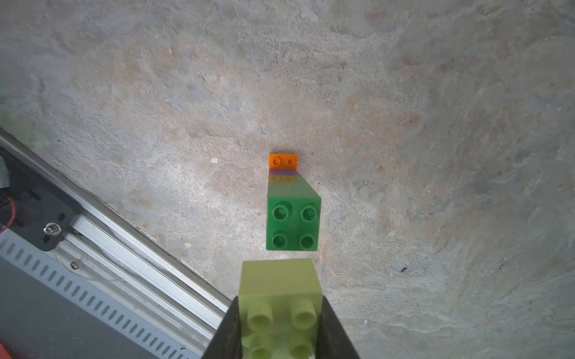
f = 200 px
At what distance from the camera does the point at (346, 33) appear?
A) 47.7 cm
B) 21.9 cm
B

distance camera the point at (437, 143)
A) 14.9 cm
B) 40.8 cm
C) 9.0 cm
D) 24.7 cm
D

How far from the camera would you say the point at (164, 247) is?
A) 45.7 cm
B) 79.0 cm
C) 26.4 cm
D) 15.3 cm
C

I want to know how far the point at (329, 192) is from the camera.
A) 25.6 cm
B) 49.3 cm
A

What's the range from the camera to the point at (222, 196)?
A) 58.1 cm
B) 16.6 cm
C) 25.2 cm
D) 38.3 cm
C

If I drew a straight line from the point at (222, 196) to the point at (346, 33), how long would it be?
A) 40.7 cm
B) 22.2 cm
B

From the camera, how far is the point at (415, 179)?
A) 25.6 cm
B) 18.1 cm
A

